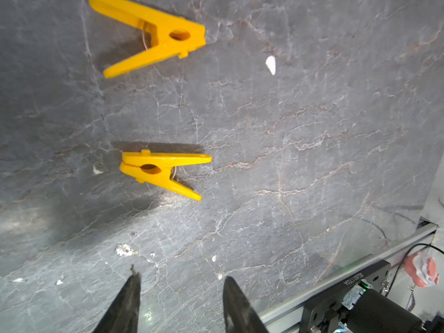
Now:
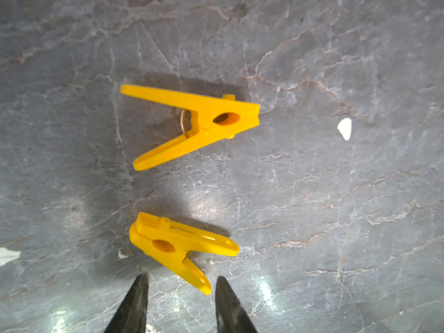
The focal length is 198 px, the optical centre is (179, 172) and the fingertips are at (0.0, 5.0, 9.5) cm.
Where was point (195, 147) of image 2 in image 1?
[156, 58]
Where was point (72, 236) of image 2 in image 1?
[47, 148]
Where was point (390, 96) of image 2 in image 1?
[299, 42]
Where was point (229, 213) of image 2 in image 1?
[189, 133]
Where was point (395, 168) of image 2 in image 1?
[309, 102]
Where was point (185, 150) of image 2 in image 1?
[148, 60]
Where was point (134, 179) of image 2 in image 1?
[104, 94]
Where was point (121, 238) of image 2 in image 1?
[96, 152]
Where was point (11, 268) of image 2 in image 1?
out of view
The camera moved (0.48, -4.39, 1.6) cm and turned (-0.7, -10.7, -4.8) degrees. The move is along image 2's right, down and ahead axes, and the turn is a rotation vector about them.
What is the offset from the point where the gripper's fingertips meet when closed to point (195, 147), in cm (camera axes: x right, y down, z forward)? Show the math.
Match in image 1: (156, 58)
Lens distortion: small
Corrected for the turn = (156, 58) rotated by (0.7, 10.7, 4.8) degrees = (203, 55)
Parallax in y = 55 - 147 = -92 px
Pixels from centre = 55 - 172 = -117 px
Depth = (focal length * move down - pixels from centre * move ahead) / parallax = (198 * (-4.39) - (-117) * 1.6) / (-92) = (-869.22 - (-187.2)) / (-92) = -682.02 / (-92) = 7.4 cm
Right of the camera = (x - centre x) * depth / focal length = (195 - 179) * 7.4 / 198 = 0.6 cm
Down from the camera = (y - centre y) * depth / focal length = (147 - 172) * 7.4 / 198 = -0.9 cm
From the fingertips = (right, down, depth) - fingertips = (0.6, -0.9, 7.4) - (0.0, 5.0, 9.5) = (0.6, -5.9, -2.1) cm
Between the fingers? no
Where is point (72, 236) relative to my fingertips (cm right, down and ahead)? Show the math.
Match in image 1: (47, 148)
Lens distortion: small
Corrected for the turn = (47, 148) rotated by (0.7, 10.7, 4.8) degrees = (97, 139)
Parallax in y = 139 - 236 = -97 px
Pixels from centre = 139 - 172 = -33 px
Depth = (focal length * move down - pixels from centre * move ahead) / parallax = (198 * (-4.39) - (-33) * 1.6) / (-97) = (-869.22 - (-52.8)) / (-97) = -816.42 / (-97) = 8.4 cm
Right of the camera ~ -4.6 cm
Down from the camera ~ 2.5 cm
From the fingertips = (right, down, depth) - fingertips = (-4.6, 2.5, 8.4) - (0.0, 5.0, 9.5) = (-4.6, -2.5, -1.1) cm
Between the fingers? no
